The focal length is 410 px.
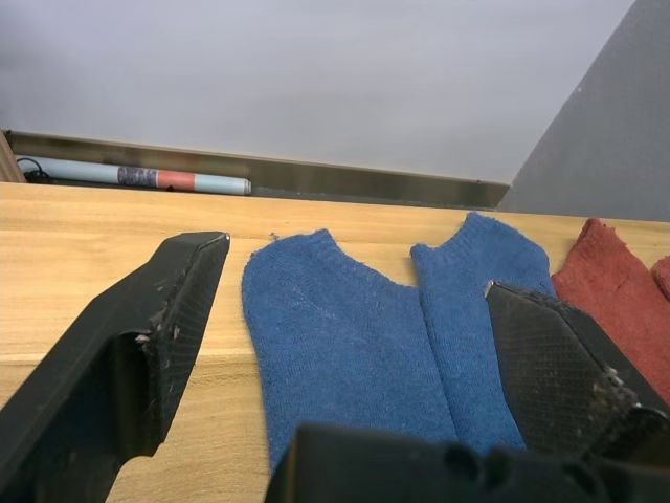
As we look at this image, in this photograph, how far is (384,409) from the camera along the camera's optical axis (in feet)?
0.60

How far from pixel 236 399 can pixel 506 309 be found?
0.13 meters

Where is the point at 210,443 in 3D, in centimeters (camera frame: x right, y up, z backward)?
(-5.2, -7.9, -17.2)

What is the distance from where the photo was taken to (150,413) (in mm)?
66

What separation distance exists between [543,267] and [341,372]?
140mm

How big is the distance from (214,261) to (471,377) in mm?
156

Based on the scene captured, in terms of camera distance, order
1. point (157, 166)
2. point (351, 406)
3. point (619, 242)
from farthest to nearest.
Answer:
point (157, 166) → point (619, 242) → point (351, 406)

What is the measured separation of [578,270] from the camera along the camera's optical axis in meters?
0.25

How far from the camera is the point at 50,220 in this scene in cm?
22.3

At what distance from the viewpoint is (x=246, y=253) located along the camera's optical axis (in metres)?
0.24

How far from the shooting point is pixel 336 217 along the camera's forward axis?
0.27 metres

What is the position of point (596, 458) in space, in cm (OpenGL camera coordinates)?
(4.2, -3.2, -6.5)

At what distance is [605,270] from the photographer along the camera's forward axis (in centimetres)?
25.3

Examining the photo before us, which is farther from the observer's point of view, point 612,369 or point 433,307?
point 433,307

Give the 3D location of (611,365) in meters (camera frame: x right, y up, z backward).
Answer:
(0.046, -0.018, -0.067)

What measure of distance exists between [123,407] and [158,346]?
1.3 cm

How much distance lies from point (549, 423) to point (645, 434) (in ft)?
0.06

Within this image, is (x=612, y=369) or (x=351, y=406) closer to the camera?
(x=612, y=369)

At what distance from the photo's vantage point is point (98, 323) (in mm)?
62

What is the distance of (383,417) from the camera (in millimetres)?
180

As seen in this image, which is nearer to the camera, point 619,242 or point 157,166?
point 619,242

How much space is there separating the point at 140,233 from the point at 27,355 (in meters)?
0.08

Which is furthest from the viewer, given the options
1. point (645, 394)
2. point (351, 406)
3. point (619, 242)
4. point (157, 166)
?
point (157, 166)
